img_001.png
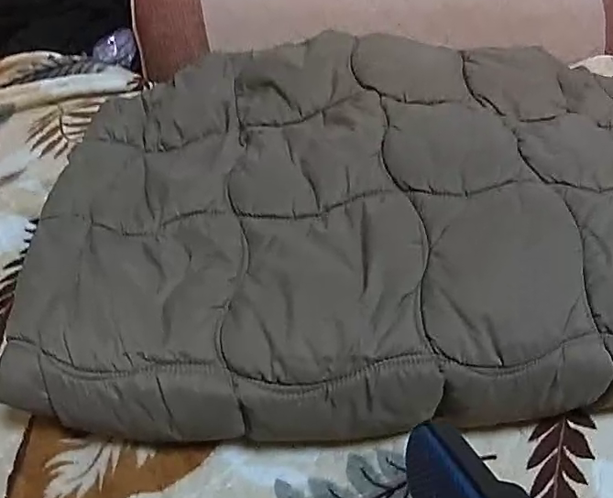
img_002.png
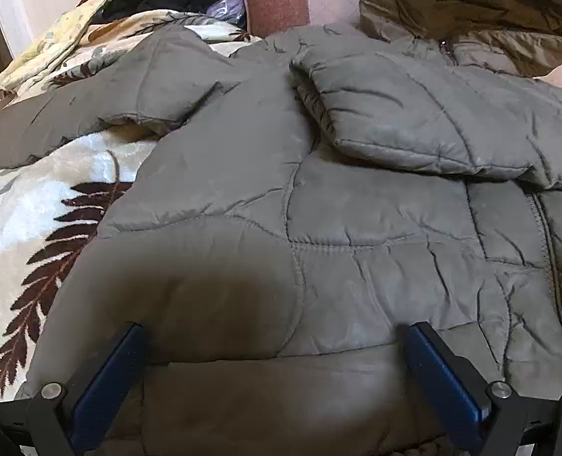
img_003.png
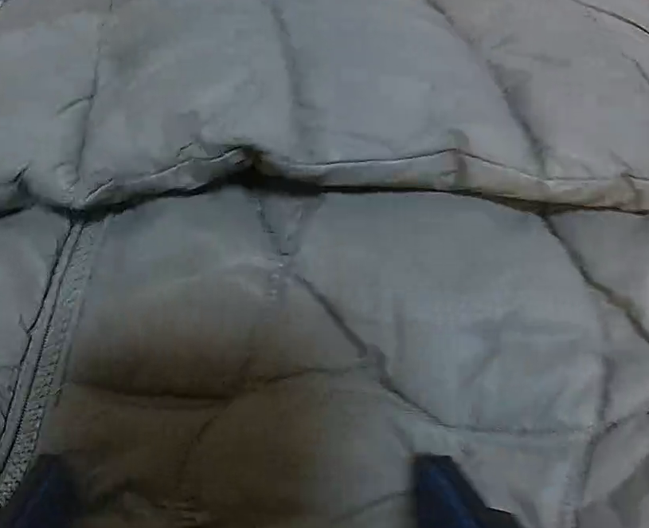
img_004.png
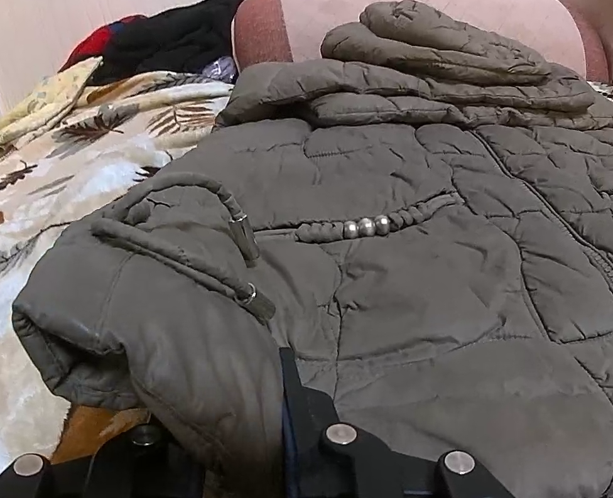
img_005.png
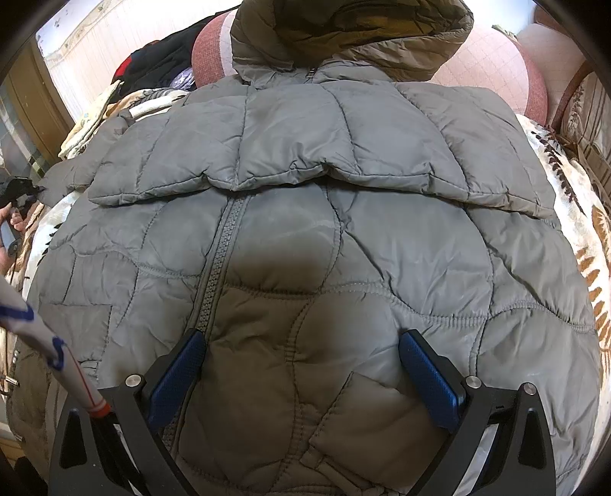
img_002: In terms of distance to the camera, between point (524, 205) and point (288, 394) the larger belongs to point (524, 205).
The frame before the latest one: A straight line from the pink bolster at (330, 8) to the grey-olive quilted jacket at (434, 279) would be 613 millimeters long.
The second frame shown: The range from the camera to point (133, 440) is 83 millimeters.
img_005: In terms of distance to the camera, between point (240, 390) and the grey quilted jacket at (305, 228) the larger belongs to the grey quilted jacket at (305, 228).
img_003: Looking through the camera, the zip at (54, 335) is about 121 millimeters away.
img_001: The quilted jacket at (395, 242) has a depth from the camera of 291 millimeters.
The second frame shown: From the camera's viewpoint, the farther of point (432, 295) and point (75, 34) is point (75, 34).
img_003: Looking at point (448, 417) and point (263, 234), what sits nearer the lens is point (448, 417).
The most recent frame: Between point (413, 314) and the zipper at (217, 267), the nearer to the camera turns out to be point (413, 314).
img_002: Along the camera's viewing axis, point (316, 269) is 123 millimeters out.
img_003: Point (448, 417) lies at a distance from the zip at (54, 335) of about 107 millimeters.
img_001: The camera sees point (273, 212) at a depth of 312 millimeters.
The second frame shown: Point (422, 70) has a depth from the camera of 156 millimeters.
